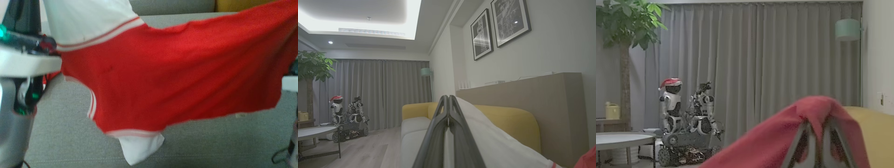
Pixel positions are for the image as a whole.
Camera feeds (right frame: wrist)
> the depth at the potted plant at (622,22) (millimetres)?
Approximately 3529 mm.
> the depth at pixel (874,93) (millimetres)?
Approximately 2589 mm.
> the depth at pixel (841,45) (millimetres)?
Approximately 3747 mm.
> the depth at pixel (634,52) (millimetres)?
Approximately 4195 mm.
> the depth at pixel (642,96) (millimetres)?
Approximately 4378 mm.
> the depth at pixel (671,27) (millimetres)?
Approximately 4449 mm.
